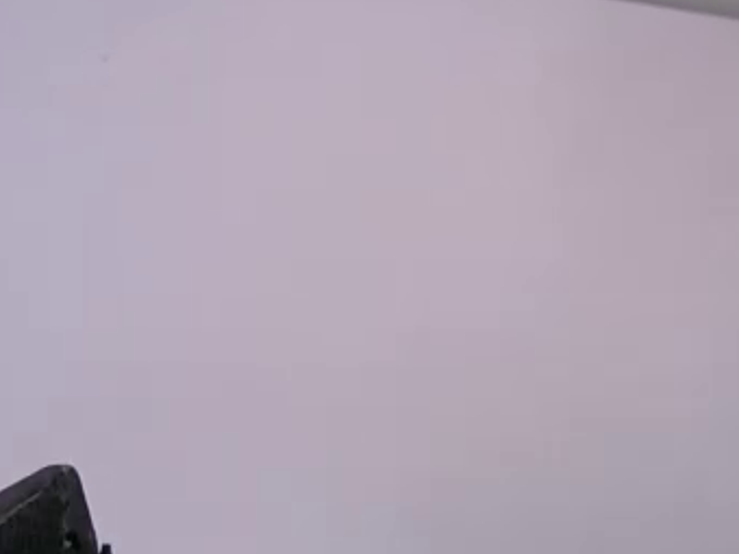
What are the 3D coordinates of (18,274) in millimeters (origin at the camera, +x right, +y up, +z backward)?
(-142, 2, -374)

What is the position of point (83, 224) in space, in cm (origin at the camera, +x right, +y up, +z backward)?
(-11.9, 2.3, -38.2)

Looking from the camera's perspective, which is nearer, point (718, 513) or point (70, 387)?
point (718, 513)

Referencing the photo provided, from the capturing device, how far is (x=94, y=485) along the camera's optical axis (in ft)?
1.10

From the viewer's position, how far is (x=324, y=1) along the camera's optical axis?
43.0 cm

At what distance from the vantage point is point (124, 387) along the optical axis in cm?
35.1

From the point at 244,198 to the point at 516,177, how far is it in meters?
0.12

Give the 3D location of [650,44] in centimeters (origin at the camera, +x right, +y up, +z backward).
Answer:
(14.1, 11.7, -40.9)

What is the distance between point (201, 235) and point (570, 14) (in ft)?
0.70

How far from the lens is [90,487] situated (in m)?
0.34

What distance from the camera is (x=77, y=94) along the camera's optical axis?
1.351 ft

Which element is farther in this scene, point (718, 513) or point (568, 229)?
point (568, 229)

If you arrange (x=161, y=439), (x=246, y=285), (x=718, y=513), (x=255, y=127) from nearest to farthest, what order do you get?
(x=718, y=513) < (x=161, y=439) < (x=246, y=285) < (x=255, y=127)

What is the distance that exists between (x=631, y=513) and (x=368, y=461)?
0.330 feet

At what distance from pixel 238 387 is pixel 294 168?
101mm

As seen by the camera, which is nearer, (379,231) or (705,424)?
(705,424)

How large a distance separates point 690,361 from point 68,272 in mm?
258

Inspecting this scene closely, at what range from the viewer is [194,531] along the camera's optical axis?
1.073 feet

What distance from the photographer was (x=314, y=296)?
36.2 centimetres

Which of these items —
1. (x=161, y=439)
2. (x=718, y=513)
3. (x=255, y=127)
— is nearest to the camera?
(x=718, y=513)

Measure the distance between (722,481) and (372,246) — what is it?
0.17 meters

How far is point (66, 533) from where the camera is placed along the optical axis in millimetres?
99

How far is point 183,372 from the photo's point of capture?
35.2cm
